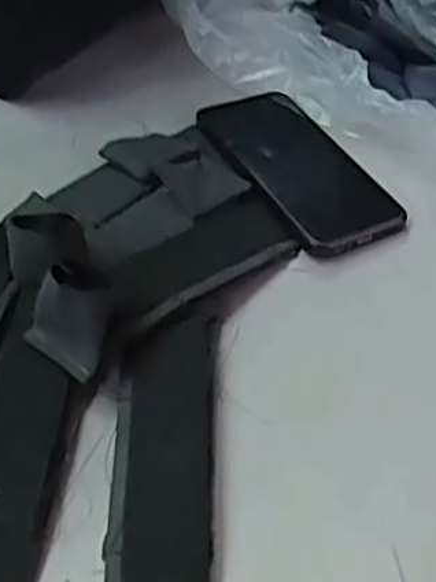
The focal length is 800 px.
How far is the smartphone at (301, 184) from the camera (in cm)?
54.7
